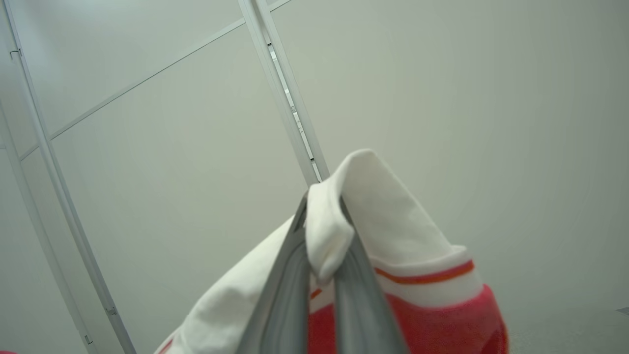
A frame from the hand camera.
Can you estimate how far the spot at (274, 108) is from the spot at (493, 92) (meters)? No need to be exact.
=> 0.51 meters.
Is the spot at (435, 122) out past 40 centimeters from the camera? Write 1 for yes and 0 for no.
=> 1
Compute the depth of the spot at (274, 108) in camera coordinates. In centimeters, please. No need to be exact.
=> 62 centimeters.
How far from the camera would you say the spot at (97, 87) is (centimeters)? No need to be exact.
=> 71 centimeters.
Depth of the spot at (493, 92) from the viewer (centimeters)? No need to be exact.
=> 53 centimeters.
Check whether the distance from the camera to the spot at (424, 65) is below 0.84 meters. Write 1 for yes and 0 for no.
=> 1
